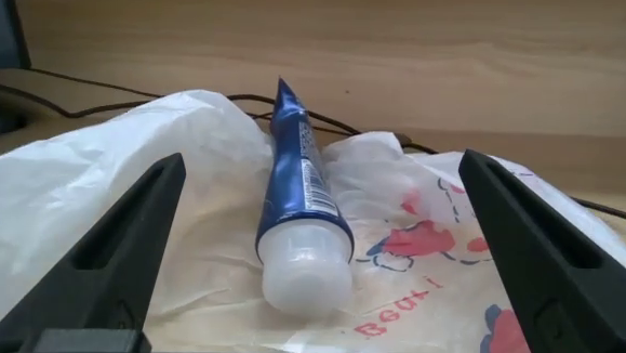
Prompt: The spot at pixel column 378, row 43 to the spot at pixel column 607, row 90, how far?
[1] 0.17 metres [2] 0.26 metres
Response: 2

Prompt: What depth would a depth sensor at the camera report for the spot at pixel column 350, row 29?
[1] 0.18 metres [2] 0.38 metres
Response: 2

Prompt: Nearer to camera: the spot at pixel column 192, row 249, or the spot at pixel column 378, row 43?
[1] the spot at pixel column 378, row 43 [2] the spot at pixel column 192, row 249
Response: 2

Prompt: Quick one: the spot at pixel column 203, row 304 or the spot at pixel column 611, row 172, which is farther out from the camera?
[1] the spot at pixel column 203, row 304 [2] the spot at pixel column 611, row 172
Response: 2

Prompt: The spot at pixel column 607, row 90 or the spot at pixel column 425, row 308: which one is nearer the camera?
[1] the spot at pixel column 425, row 308 [2] the spot at pixel column 607, row 90
Response: 1

